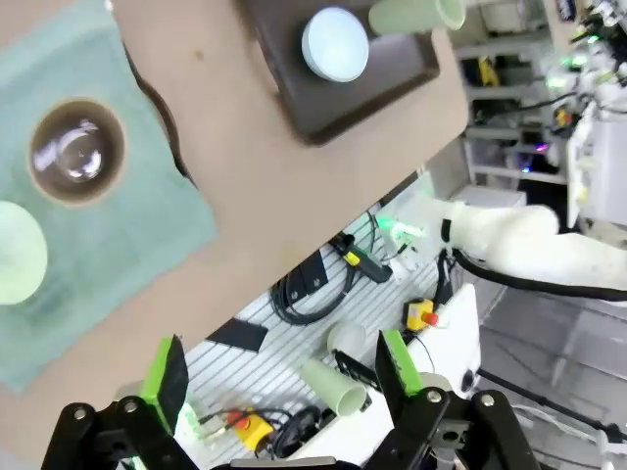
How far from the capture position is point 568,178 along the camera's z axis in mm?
1742

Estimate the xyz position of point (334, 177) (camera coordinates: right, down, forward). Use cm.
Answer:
(4.1, -10.5, 59.4)

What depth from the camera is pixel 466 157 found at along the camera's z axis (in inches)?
93.90

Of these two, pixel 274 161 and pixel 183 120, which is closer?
pixel 183 120

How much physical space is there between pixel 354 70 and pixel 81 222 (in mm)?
437

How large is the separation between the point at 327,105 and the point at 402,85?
0.190 meters

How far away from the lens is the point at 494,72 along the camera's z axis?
2.022 m

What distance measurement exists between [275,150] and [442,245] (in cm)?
50.9

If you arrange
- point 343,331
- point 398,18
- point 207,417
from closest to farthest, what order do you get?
point 398,18 < point 207,417 < point 343,331

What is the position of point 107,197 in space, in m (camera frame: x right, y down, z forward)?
(-0.250, -0.052, 0.389)

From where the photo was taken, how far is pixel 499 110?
6.631 feet

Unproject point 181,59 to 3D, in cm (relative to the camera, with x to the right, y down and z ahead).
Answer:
(-16.9, -23.7, 40.7)

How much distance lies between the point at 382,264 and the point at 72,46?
813 millimetres

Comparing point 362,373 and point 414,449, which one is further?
point 362,373

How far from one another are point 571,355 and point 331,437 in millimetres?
2780

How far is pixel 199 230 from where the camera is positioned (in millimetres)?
458

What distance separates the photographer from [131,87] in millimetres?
364

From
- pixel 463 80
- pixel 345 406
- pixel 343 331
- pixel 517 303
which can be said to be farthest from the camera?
pixel 517 303

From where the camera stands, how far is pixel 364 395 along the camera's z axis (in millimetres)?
754

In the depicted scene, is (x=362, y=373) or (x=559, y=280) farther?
(x=362, y=373)

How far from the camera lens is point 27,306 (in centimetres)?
34.7

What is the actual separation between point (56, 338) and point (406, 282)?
0.882 metres

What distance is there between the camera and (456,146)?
2294 millimetres
